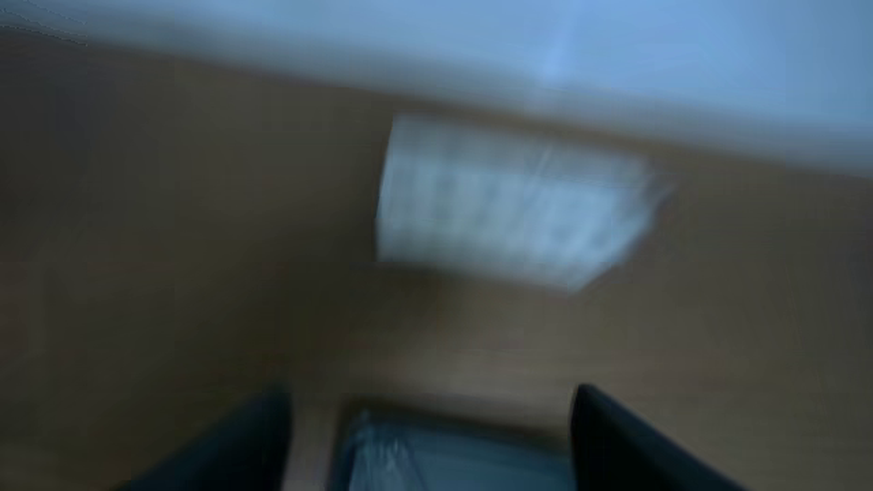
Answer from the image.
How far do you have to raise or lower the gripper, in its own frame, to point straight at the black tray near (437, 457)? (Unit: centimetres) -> 21.9 cm down
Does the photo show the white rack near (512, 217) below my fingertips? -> no
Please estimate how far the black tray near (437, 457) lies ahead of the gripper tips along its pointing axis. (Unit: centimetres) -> about 15.9 cm
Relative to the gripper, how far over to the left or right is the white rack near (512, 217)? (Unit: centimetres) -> 7.1 cm right
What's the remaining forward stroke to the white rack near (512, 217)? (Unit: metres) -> about 0.320 m
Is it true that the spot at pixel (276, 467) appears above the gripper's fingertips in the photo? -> no
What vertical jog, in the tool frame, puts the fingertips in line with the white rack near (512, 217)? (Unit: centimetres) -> 8.7 cm down
